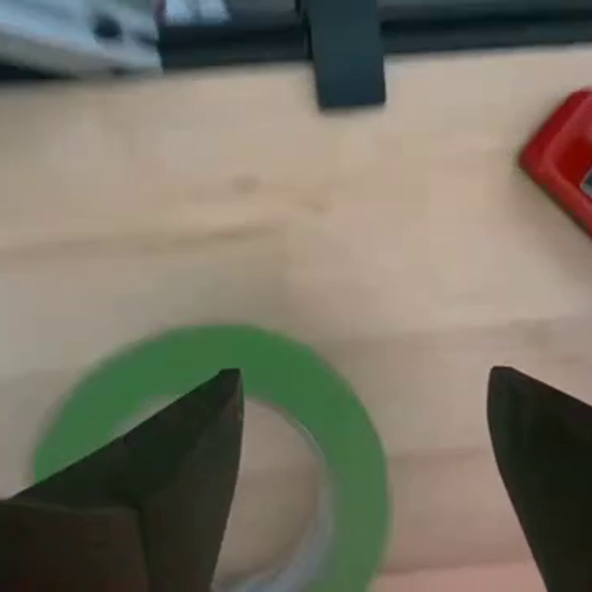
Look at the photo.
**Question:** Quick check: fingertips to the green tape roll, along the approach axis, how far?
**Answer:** 6.1 centimetres.

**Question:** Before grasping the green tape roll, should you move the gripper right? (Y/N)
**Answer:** N.

